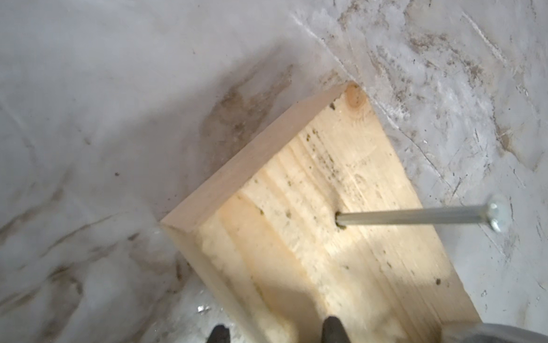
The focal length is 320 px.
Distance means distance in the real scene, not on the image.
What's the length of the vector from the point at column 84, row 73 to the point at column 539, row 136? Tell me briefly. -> Straight line: 35.2 centimetres.
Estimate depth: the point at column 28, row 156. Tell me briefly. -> Around 9.2 centimetres.
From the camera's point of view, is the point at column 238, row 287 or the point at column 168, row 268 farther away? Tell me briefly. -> The point at column 168, row 268 is deeper.
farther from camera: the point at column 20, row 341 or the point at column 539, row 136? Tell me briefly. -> The point at column 539, row 136 sits farther back.
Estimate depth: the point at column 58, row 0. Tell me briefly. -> Somewhere near 9.8 centimetres.
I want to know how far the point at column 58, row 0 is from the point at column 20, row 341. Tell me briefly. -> Estimated: 9.7 centimetres.
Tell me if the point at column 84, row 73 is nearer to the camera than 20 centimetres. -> yes
